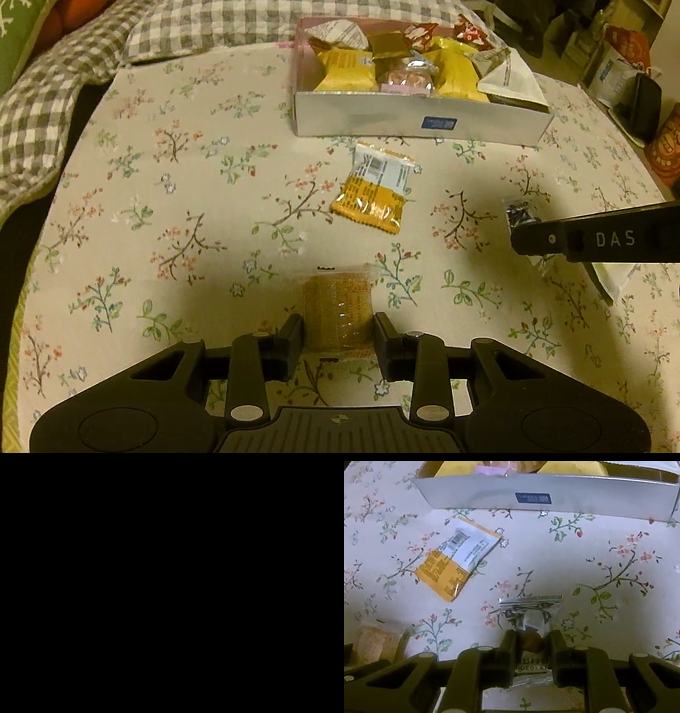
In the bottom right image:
depth at the box at column 546, row 495 = 23 cm
the yellow packet at column 457, row 560 estimated length = 7 cm
